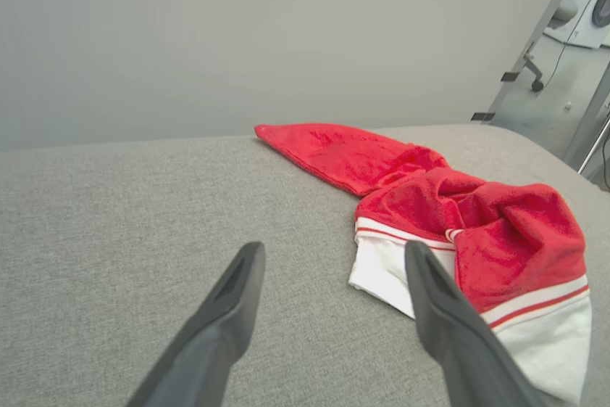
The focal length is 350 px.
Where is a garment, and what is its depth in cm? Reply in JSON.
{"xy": [500, 233], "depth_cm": 24.7}
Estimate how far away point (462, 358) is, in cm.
6.9
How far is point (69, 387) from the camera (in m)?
0.174
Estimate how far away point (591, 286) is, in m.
0.323
